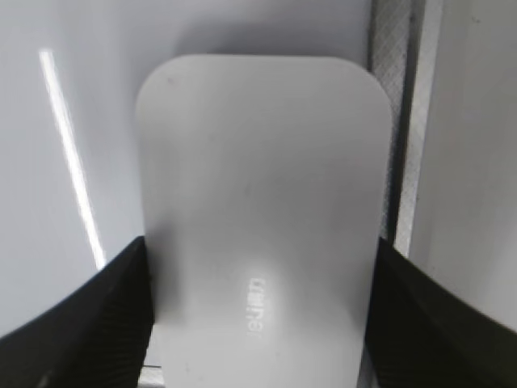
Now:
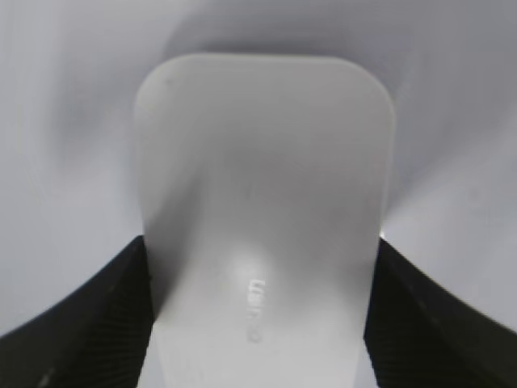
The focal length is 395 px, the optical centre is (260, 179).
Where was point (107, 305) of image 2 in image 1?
on the gripper
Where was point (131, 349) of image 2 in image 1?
on the gripper
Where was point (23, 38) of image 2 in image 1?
out of view
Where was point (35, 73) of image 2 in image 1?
out of view
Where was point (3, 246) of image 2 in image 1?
out of view
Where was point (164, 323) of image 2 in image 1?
moved
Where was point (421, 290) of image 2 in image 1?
on the gripper
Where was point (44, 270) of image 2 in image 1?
out of view
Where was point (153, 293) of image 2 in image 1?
on the gripper
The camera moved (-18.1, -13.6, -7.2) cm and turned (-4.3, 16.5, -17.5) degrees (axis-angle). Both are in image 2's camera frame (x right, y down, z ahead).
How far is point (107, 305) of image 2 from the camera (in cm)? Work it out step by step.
Match in image 1: it moves with the camera, so can't triangulate
Estimated depth ≈ 8.1 cm
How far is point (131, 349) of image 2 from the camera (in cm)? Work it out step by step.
Match in image 1: it moves with the camera, so can't triangulate
Estimated depth ≈ 9.3 cm
